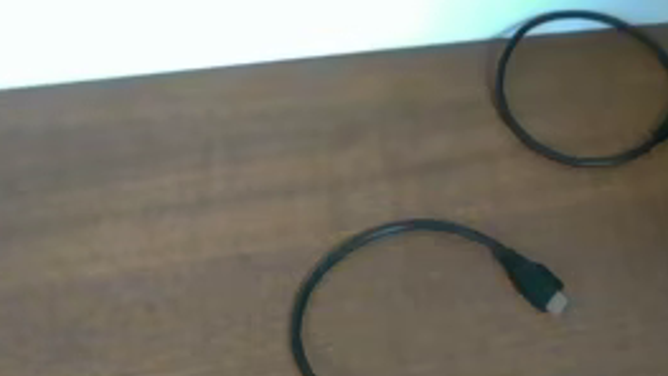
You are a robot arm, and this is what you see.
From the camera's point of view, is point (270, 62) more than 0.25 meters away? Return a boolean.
True

